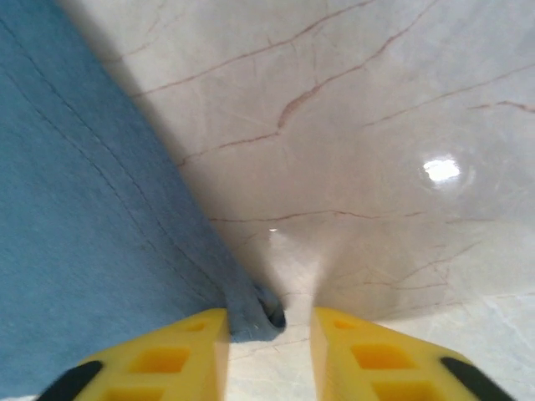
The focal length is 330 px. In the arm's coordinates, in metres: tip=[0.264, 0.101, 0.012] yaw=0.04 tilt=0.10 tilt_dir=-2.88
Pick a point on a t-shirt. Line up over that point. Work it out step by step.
T-shirt: at (84, 234)
Where the gripper would land: (268, 325)
Error right in the image ≈ -0.046 m
Error up in the image ≈ 0.030 m
Image right, in the arm's axes = (cos(yaw), sin(yaw)) = (cos(0.04), sin(0.04)) = (0.999, 0.040)
Image up, in the arm's axes = (-sin(yaw), cos(yaw)) = (-0.040, 0.999)
Move = error right × image right + error up × image up = -0.046 × (0.999, 0.040) + 0.030 × (-0.040, 0.999) = (-0.047, 0.028) m
New position = tip + move = (0.264, 0.101) + (-0.047, 0.028) = (0.217, 0.129) m
Distance to move = √((-0.047)² + 0.028²) = 0.055 m
Lined up before the move (within 0.02 m)? 0.055 ≥ 0.02, so no
